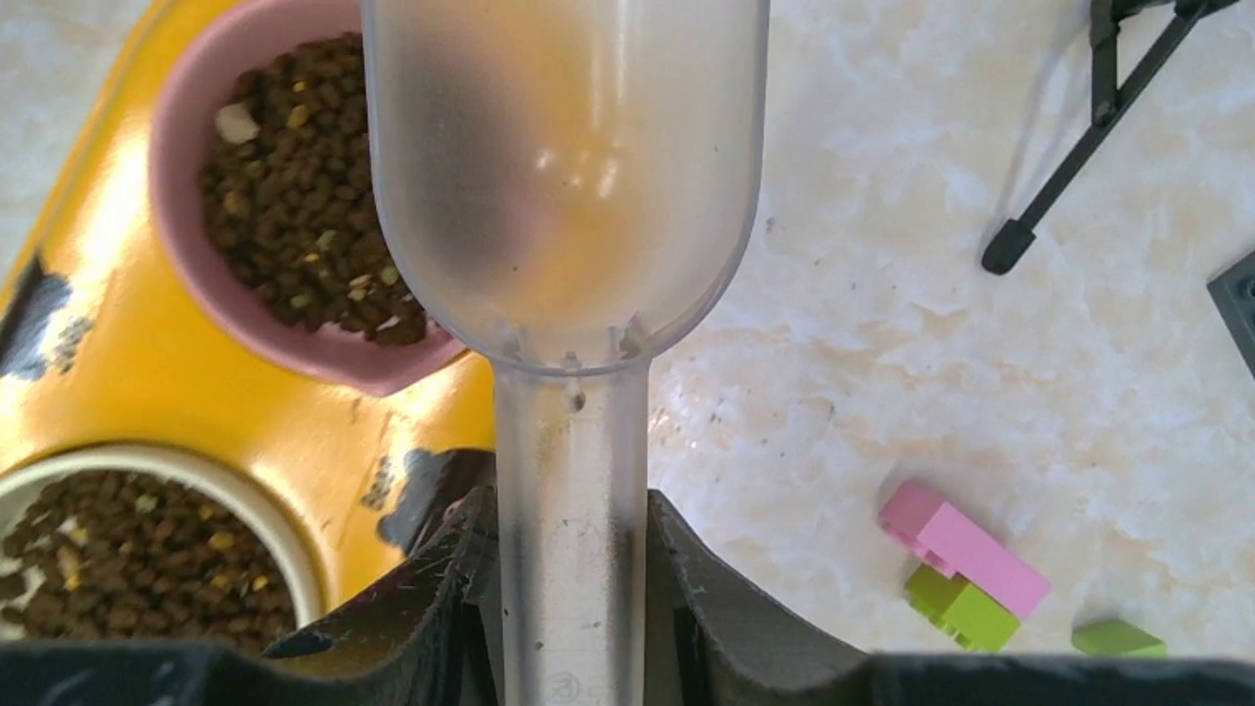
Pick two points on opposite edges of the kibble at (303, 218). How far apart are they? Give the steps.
Actual size ≈ 8.9 cm
Opposite edges: (268, 68), (328, 325)
Apparent size = sqrt((328 - 268)^2 + (325 - 68)^2) = 264 px
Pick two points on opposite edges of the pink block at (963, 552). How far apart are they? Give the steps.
Actual size ≈ 2.3 cm
Opposite edges: (946, 574), (981, 530)
Apparent size = sqrt((981 - 946)^2 + (574 - 530)^2) = 56 px
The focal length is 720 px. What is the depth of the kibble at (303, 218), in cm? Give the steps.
Distance = focal length * actual size / apparent size = 720 * 8.9 / 264 = 24.3 cm
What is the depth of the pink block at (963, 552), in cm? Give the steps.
Distance = focal length * actual size / apparent size = 720 * 2.3 / 56 = 29.6 cm
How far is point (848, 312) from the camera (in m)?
0.31
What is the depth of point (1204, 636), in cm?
34.6
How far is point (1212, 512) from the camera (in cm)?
33.7
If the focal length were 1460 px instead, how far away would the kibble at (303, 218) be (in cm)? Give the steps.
Distance = focal length * actual size / apparent size = 1460 * 8.9 / 264 = 49.2 cm
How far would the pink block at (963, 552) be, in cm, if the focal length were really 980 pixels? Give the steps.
Distance = focal length * actual size / apparent size = 980 * 2.3 / 56 = 40.2 cm
